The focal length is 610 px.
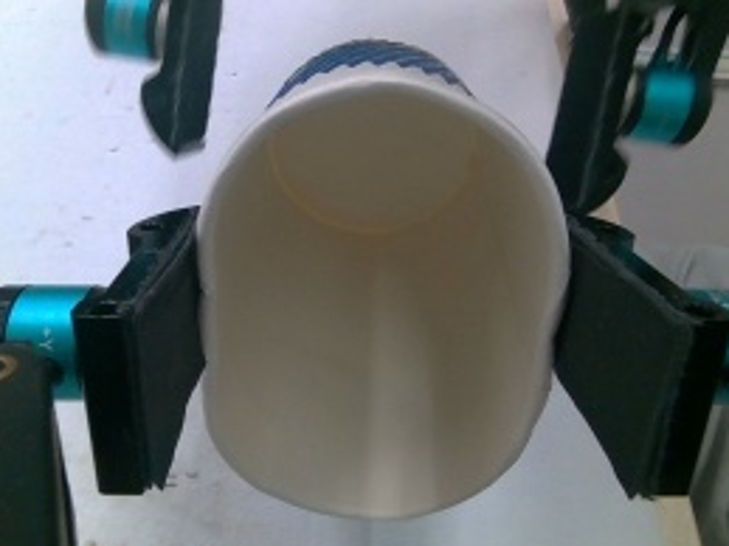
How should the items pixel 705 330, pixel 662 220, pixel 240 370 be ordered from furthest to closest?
pixel 662 220 > pixel 240 370 > pixel 705 330

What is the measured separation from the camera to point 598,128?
119mm

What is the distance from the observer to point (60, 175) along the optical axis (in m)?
0.28

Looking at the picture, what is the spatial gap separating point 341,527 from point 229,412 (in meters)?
0.12

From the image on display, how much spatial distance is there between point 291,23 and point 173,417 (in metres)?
0.30

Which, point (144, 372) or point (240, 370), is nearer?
point (144, 372)

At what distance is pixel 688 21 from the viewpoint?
0.374ft

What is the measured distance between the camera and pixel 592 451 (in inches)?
8.44

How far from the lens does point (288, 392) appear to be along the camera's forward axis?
0.376ft

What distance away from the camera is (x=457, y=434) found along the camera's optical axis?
0.353 ft

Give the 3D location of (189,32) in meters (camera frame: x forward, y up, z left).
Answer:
(0.118, 0.048, 0.035)

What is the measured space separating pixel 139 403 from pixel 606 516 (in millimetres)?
176

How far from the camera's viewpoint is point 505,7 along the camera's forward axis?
1.107 feet

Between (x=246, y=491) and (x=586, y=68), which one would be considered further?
(x=246, y=491)

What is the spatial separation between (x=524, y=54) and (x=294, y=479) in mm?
276

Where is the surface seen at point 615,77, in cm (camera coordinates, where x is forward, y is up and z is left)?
(11.5, 3.6, -4.6)

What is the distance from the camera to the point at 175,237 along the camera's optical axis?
3.72 inches

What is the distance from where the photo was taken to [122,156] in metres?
0.29

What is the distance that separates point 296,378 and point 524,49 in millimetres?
261

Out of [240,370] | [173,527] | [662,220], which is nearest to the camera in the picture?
[240,370]

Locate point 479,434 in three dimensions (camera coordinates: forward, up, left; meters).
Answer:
(0.104, -0.027, -0.019)

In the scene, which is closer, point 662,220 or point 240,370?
point 240,370

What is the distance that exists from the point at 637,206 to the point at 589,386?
3.259ft
